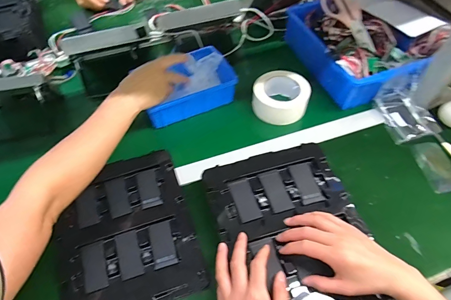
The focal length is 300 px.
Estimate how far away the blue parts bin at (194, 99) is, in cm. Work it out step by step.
Opposite edges: (147, 112), (238, 79)
Actual size ≈ 21.0 cm
Size in the image = √((238 − 147)² + (112 − 79)²) = 97 px
Distance = focal length × actual size / size in the image = 300 × 21.0 / 97 = 64.9 cm
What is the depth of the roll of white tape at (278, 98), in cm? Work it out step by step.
Opposite edges: (251, 98), (310, 98)
Actual size ≈ 12.6 cm
Size in the image = 310 − 251 = 59 px
Distance = focal length × actual size / size in the image = 300 × 12.6 / 59 = 64.1 cm
